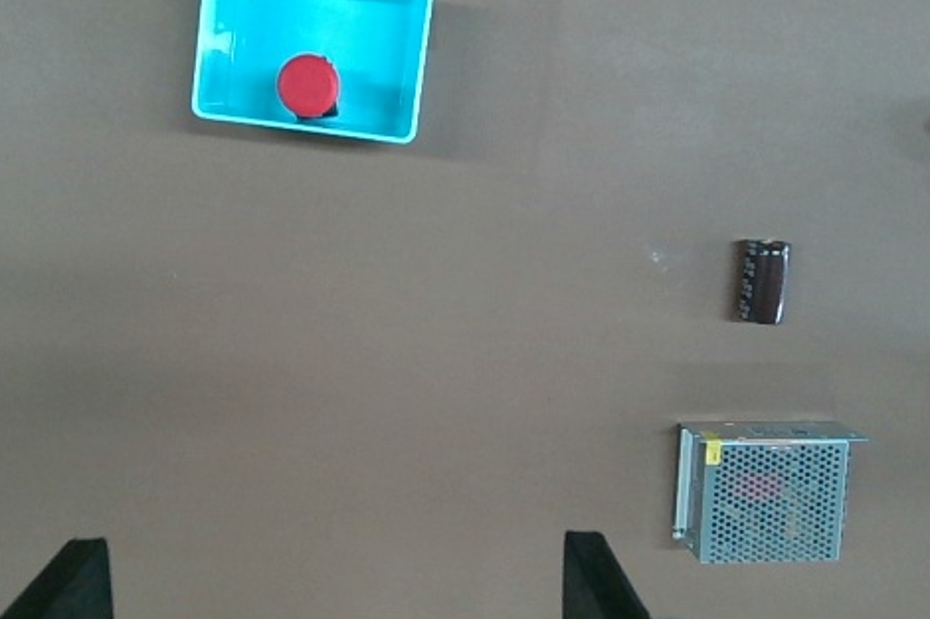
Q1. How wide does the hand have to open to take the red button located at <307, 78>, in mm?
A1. I'd estimate 38 millimeters.

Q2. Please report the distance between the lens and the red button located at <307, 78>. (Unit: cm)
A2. Roughly 47.7 centimeters.

